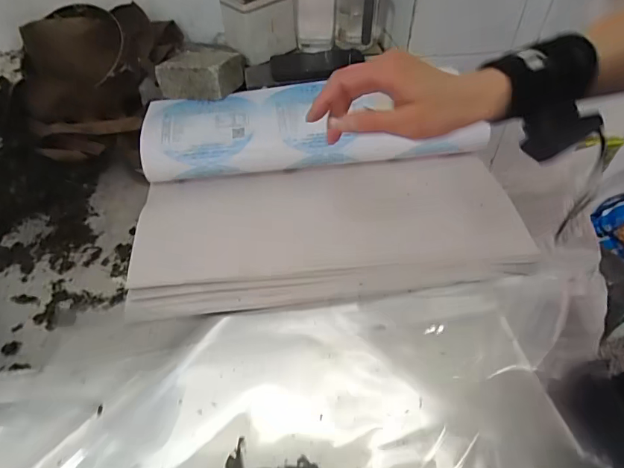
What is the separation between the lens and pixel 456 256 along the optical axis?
0.517 m

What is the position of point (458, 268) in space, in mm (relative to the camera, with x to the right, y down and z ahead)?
(178, 42, 506)

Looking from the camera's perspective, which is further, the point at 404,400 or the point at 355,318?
the point at 355,318

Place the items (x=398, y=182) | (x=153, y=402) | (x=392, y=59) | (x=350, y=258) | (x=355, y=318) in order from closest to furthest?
(x=392, y=59), (x=153, y=402), (x=355, y=318), (x=350, y=258), (x=398, y=182)

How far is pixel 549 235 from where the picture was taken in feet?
2.658

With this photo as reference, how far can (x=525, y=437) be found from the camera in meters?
0.346

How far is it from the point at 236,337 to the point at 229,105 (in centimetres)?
36.6

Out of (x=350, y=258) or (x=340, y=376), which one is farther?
(x=350, y=258)

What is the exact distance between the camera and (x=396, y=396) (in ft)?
1.233

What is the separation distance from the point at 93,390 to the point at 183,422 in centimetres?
8.7

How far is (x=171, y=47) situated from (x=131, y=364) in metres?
0.579

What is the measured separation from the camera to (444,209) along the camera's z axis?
1.816 ft

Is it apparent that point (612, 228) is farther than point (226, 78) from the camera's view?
Yes

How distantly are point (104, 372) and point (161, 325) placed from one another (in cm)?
6.8

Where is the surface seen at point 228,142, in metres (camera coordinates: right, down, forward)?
(-0.113, -0.124, 0.579)

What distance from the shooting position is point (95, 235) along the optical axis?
0.544 meters

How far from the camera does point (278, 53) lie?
2.614 ft

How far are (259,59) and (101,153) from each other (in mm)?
328

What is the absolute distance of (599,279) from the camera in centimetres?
83.8

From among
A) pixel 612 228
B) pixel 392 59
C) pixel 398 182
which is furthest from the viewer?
pixel 612 228

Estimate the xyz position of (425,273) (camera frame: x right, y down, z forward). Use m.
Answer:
(0.135, 0.047, 0.499)

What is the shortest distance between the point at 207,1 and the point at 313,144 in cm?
42.1

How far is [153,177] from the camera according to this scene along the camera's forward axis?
588 millimetres
